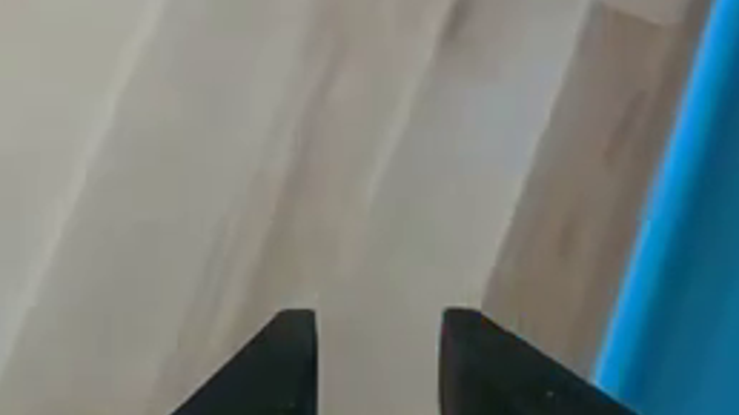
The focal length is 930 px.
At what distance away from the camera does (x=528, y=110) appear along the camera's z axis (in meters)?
0.314

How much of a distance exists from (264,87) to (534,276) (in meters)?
0.108

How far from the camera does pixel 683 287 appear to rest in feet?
0.994

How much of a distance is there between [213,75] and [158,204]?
0.047 m

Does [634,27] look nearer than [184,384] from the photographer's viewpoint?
No

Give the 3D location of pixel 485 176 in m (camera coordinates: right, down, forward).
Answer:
(0.038, -0.010, 0.310)

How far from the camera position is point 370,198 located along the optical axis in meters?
0.306

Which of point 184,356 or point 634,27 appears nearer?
point 184,356

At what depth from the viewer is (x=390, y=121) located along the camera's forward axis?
0.310 metres

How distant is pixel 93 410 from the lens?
0.291m

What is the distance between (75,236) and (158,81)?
5.8 centimetres

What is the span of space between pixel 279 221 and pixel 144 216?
4.4 centimetres

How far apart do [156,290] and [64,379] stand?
0.133ft

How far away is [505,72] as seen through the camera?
1.034ft

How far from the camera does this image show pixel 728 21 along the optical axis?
11.79 inches

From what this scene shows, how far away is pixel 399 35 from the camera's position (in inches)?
12.37

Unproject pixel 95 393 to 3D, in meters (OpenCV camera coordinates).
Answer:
(-0.088, 0.059, 0.292)

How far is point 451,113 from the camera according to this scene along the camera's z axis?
0.312 m

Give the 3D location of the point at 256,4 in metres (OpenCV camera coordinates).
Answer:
(-0.039, -0.069, 0.312)

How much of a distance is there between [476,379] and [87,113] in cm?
24.2
